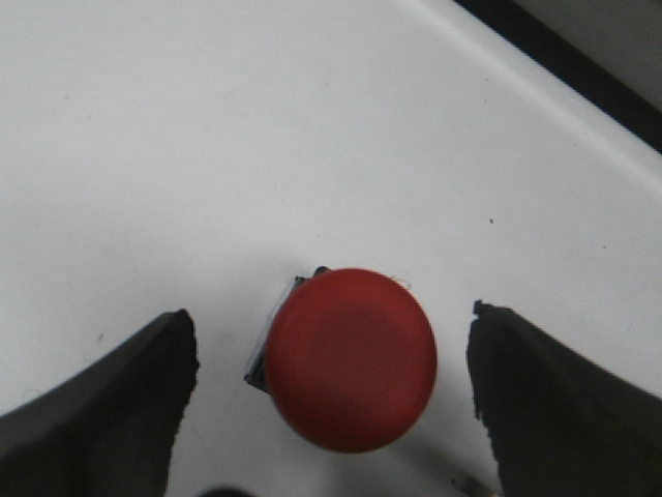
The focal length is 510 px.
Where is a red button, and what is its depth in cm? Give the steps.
Location: (350, 356)
Opposite edges: (350, 269), (350, 451)
Apparent size = 451 − 269 = 182 px
Physical size ≈ 3.8 cm
Distance from the camera = focal length × physical size ÷ apparent size = 510 × 3.8 ÷ 182 = 10.6 cm
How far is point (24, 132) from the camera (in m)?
0.18
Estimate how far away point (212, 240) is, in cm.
18.3
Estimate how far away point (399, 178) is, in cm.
20.4
